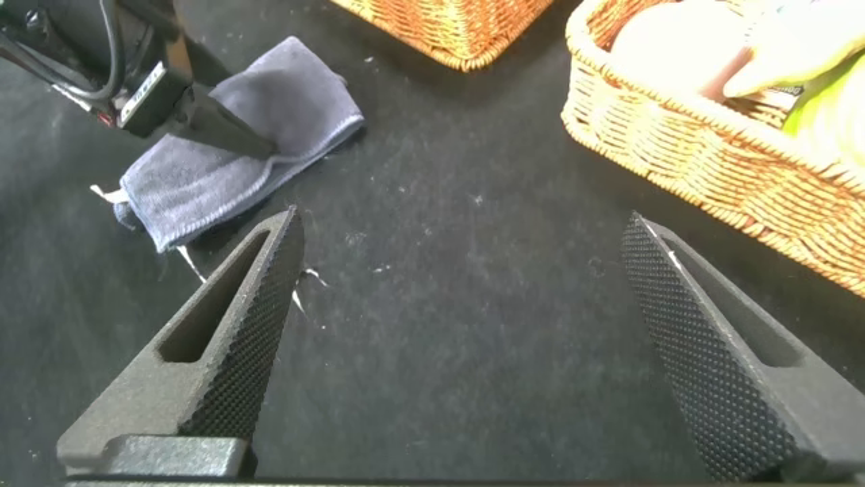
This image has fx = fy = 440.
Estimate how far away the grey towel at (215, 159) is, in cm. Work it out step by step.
Real span ≈ 17.0 cm
Endpoints: (136, 215), (335, 75)
Span in pixels = √((335 − 136)² + (215 − 75)²) = 243 px
Depth = focal length × real span ÷ span in pixels = 440 × 17.0 ÷ 243 = 30.8 cm
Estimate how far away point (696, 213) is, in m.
0.24
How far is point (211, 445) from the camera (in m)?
0.07
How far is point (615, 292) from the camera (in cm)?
23.1
